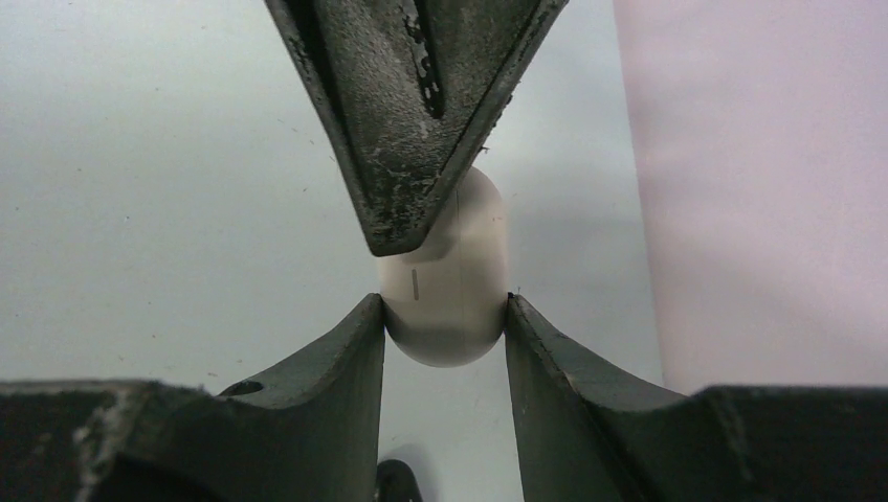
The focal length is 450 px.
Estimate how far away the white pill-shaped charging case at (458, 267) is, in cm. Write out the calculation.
Real size ≈ 3.8 cm
Opposite edges: (378, 269), (506, 266)
Size in the image = √((506 − 378)² + (269 − 266)²) = 128 px
Depth = focal length × real size ÷ size in the image = 450 × 3.8 ÷ 128 = 13.4 cm
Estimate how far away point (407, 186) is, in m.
0.097
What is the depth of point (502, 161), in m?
0.448
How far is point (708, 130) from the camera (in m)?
0.502
